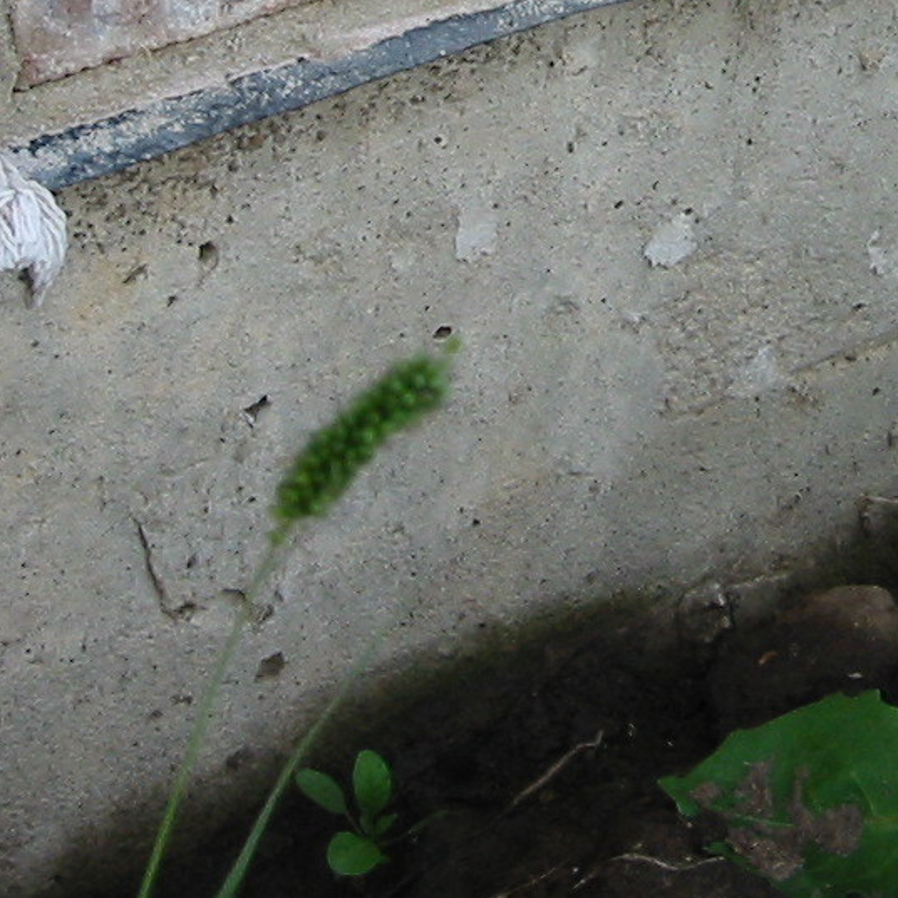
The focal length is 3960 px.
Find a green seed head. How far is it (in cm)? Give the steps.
Location: (361, 438)
Endpoints: (272, 520), (454, 344)
Apparent size = sqrt((454 - 272)^2 + (520 - 344)^2) = 253 px
Physical size ≈ 4.0 cm
Distance from the camera = focal length * physical size / apparent size = 3960 * 4.0 / 253 = 62.6 cm
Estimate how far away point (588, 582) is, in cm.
84.1
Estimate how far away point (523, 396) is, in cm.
81.0
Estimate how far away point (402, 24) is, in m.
0.755
